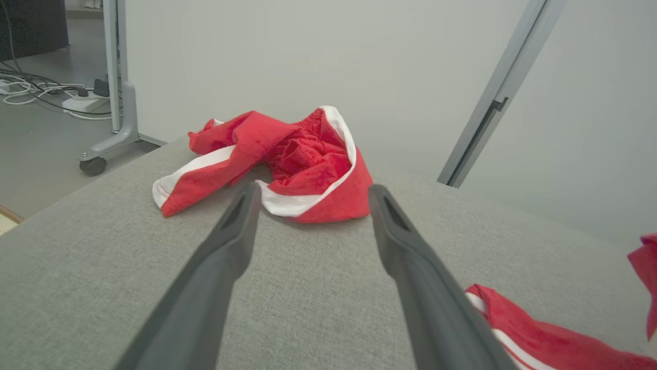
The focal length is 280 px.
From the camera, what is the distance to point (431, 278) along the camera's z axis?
0.224 feet

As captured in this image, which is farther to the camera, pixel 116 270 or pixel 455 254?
pixel 455 254

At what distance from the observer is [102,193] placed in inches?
10.98

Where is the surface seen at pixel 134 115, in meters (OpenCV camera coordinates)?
(-0.664, -0.239, 0.928)

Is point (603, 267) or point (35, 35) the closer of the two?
point (603, 267)

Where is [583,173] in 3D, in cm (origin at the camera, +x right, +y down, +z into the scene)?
(64.2, -2.9, 69.8)

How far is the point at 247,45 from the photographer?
0.74m

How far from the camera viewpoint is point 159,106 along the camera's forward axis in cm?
89.4

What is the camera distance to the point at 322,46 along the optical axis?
699mm

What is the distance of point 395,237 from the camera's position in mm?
79

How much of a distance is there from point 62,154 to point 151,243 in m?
1.01

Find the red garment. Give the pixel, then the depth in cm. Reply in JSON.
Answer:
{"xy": [576, 353], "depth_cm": 21.8}

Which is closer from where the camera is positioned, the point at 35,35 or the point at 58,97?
the point at 58,97

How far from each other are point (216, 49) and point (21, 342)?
78.5 cm

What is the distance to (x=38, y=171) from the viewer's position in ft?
2.64

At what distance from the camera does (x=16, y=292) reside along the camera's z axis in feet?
0.59

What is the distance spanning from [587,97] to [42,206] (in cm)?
136.8

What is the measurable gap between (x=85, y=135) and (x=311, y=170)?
117.2 centimetres
